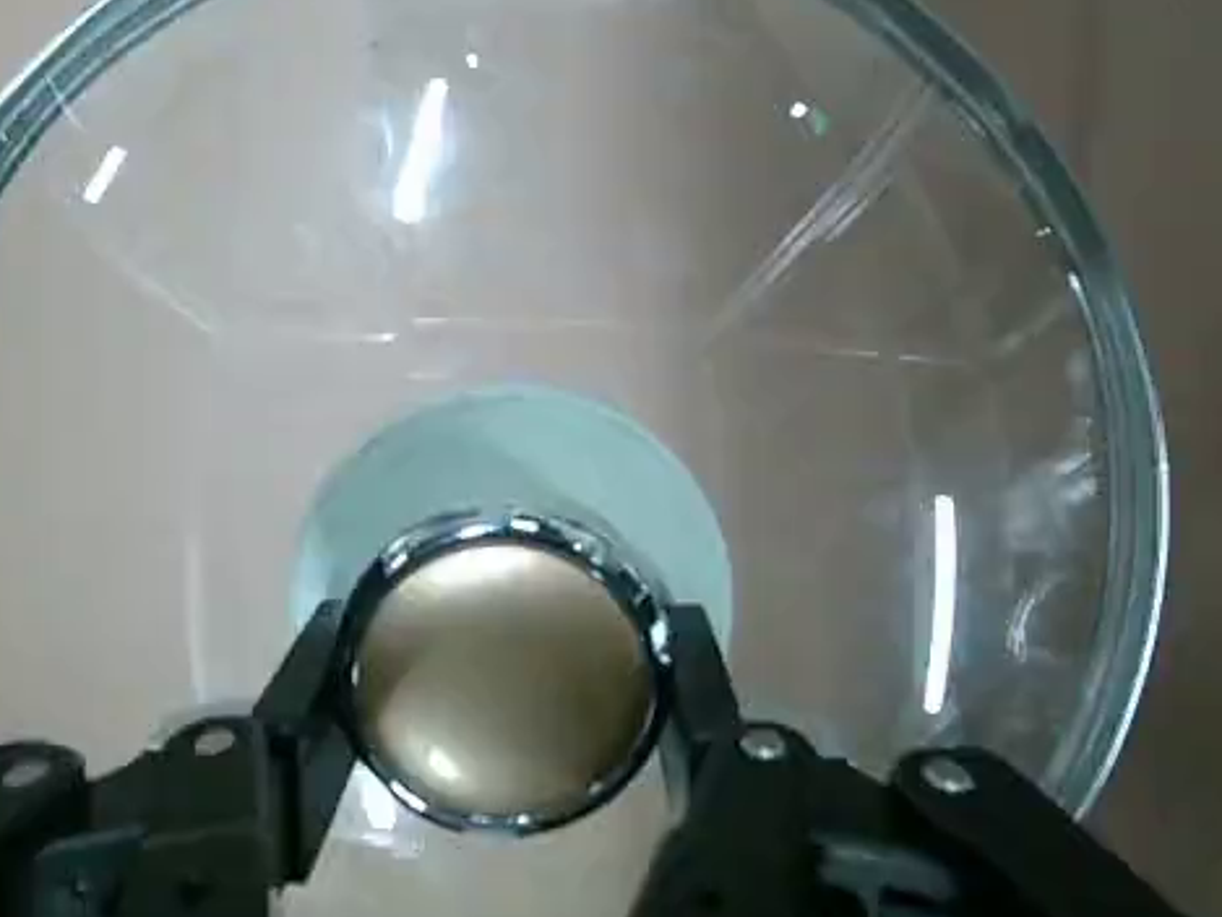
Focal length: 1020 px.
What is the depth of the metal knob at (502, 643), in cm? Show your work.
Actual size ≈ 4.3 cm
Edge pixels: (488, 830), (513, 513)
Size in the image = sqrt((513 - 488)^2 + (830 - 513)^2) = 318 px
Depth = focal length * actual size / size in the image = 1020 * 4.3 / 318 = 13.8 cm
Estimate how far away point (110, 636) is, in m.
0.416
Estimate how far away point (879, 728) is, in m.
0.395
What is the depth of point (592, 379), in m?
0.421
